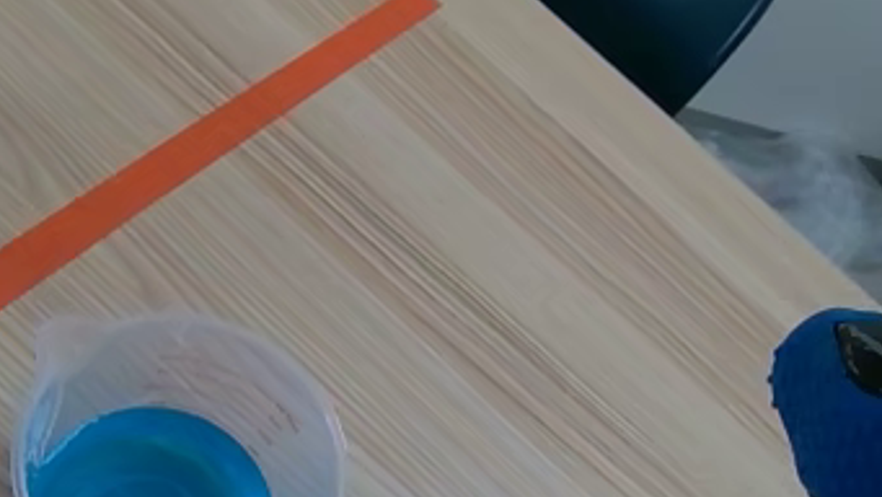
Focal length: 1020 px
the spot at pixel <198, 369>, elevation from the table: 2.7 in.
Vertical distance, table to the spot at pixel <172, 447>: 1.1 in.
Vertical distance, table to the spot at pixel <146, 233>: 0.0 in.
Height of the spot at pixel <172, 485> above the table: 0.8 in.
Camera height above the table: 14.1 in.
